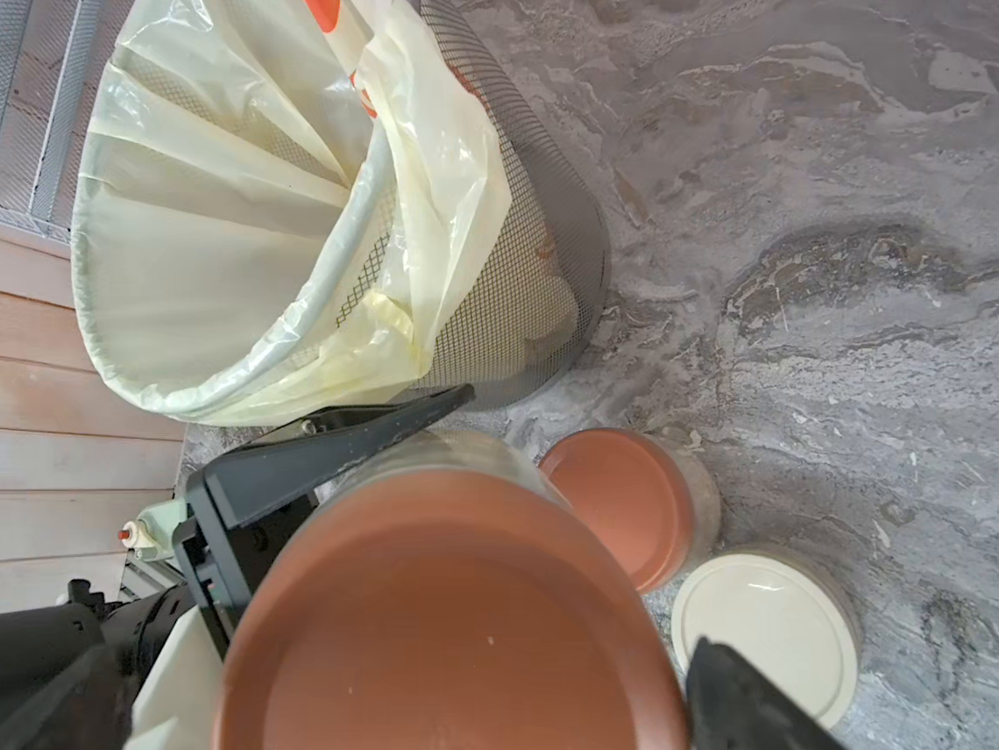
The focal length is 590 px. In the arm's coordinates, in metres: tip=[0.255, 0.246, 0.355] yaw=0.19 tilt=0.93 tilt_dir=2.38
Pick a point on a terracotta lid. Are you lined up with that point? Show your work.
Terracotta lid: pixel (449, 728)
Spot straight below the gripper: (417, 682)
Error right in the image ≈ 0.006 m
Error up in the image ≈ -0.005 m
Image right, in the arm's axes = (cos(yaw), sin(yaw)) = (cos(0.19), sin(0.19)) = (0.982, 0.189)
Image up, in the arm's axes = (-sin(yaw), cos(yaw)) = (-0.189, 0.982)
Move = error right × image right + error up × image up = 0.006 × (0.982, 0.189) + (-0.005) × (-0.189, 0.982) = (0.007, -0.004) m
Target = tip + move = (0.255, 0.246) + (0.007, -0.004) = (0.262, 0.242) m
Distance to move = √(0.007² + (-0.004)²) = 0.008 m
Lined up (within 0.02 m)? 0.008 < 0.02, so yes
